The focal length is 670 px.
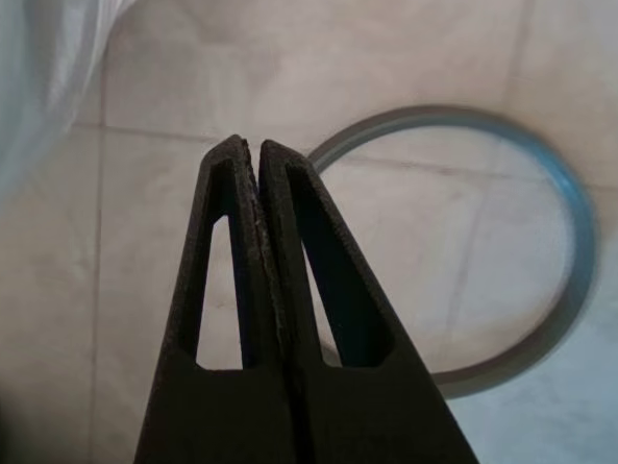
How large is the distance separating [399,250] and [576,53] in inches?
7.65

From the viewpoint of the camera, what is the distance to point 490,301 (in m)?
0.58

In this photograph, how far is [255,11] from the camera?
1.583 ft

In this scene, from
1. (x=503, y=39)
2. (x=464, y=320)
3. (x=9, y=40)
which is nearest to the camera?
(x=9, y=40)

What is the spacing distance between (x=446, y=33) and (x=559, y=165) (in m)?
0.13

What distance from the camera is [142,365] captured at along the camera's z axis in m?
0.60

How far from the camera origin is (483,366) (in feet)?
1.99

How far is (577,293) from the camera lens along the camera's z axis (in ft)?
1.89

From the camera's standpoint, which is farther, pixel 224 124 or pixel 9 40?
pixel 224 124

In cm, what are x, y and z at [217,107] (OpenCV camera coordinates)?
(-7.2, -9.6, 51.1)

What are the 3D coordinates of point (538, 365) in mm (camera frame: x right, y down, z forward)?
(189, 111, 610)

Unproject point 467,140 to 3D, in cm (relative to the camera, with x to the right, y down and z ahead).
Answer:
(11.7, -7.1, 52.8)

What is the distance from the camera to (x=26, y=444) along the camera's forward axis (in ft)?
2.09

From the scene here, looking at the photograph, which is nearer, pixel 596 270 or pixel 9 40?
pixel 9 40

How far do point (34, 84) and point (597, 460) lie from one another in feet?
1.97

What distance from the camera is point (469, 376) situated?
0.61m

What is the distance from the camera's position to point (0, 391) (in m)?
0.61

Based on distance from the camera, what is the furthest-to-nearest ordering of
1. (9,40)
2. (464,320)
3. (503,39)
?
(464,320)
(503,39)
(9,40)

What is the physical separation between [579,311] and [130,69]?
406 millimetres

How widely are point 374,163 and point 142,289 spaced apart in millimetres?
224

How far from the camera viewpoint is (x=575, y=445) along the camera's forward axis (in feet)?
2.12

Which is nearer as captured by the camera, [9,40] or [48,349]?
[9,40]

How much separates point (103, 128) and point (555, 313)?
0.40 meters
